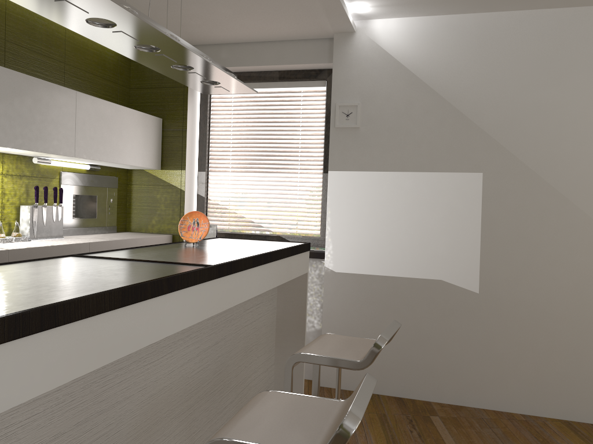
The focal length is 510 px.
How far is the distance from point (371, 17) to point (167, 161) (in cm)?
201

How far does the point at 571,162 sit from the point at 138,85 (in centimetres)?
342

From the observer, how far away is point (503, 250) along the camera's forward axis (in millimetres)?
3536

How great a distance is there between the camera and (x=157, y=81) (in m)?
4.36

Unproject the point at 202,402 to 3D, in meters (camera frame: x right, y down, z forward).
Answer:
(-0.44, 0.84, 2.40)

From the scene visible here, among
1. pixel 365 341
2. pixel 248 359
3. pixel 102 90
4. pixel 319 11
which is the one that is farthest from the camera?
pixel 102 90

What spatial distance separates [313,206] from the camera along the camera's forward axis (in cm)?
422

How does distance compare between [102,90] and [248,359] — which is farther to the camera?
[102,90]

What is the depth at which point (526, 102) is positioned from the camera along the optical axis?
137 inches

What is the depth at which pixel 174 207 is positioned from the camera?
14.3ft

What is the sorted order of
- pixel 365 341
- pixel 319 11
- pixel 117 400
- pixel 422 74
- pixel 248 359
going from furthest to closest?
pixel 422 74 > pixel 319 11 > pixel 248 359 > pixel 365 341 > pixel 117 400

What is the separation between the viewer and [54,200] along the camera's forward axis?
3.43 meters

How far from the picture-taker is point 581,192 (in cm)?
340

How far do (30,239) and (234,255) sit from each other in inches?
63.3

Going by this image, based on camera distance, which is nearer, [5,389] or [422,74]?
[5,389]

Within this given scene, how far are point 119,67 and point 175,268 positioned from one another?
3006mm

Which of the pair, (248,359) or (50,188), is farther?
(50,188)

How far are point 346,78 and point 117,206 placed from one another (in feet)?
7.11

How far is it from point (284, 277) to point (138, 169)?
218 cm

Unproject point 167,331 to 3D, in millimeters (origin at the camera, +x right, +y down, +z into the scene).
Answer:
(-415, 352, 1648)

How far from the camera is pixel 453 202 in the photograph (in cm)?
362

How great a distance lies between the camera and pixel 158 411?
2.02m

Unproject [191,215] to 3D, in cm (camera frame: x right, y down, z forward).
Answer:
(-59, -4, 288)
